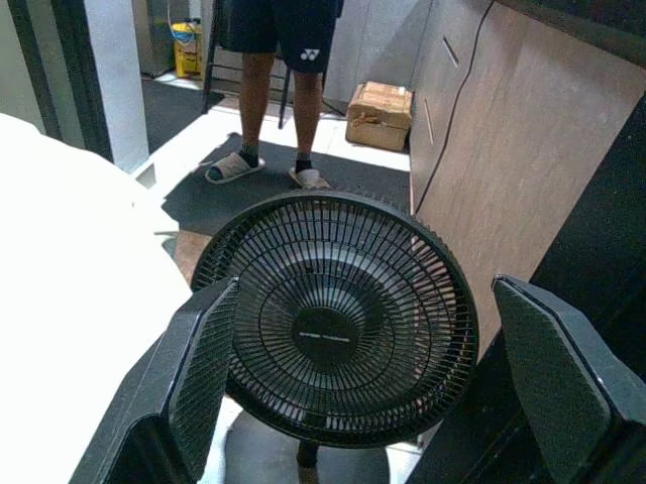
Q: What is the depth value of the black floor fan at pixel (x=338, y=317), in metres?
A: approximately 0.477 m
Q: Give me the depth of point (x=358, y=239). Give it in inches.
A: approximately 17.6 in
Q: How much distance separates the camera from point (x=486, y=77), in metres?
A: approximately 0.914 m
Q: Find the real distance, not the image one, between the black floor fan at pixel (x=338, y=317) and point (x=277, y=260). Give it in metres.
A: approximately 0.096 m
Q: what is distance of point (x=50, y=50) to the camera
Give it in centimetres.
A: approximately 100.4 cm
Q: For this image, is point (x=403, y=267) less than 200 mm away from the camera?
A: no
